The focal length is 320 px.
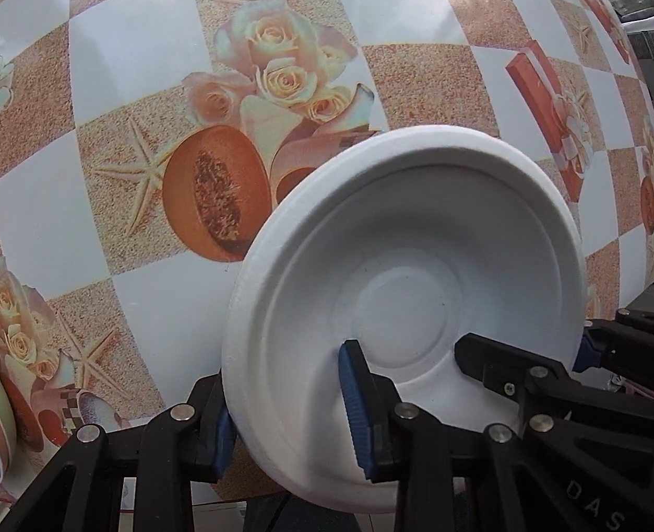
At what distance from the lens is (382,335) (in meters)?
0.12

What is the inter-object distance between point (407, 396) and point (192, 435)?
0.292 ft

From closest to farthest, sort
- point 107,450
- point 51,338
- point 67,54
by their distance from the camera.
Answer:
1. point 107,450
2. point 67,54
3. point 51,338

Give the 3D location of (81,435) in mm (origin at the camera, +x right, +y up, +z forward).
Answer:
(-61, -44, 55)

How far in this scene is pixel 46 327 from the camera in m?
0.10

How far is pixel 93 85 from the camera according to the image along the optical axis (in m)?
0.09

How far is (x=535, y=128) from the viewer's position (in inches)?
4.87

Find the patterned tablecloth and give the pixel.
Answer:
(134, 66)

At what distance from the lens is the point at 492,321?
0.12 meters

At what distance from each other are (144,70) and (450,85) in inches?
5.00

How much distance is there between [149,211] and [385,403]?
0.10m

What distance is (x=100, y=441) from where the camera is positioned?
56mm

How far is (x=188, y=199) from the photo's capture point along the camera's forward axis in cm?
10.9

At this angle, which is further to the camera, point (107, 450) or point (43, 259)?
point (43, 259)

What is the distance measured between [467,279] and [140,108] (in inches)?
5.76

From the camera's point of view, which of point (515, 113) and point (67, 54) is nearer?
point (67, 54)

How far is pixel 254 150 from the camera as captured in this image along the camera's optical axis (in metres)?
0.11

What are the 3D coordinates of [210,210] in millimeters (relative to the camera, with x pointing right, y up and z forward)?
(-43, 21, 111)
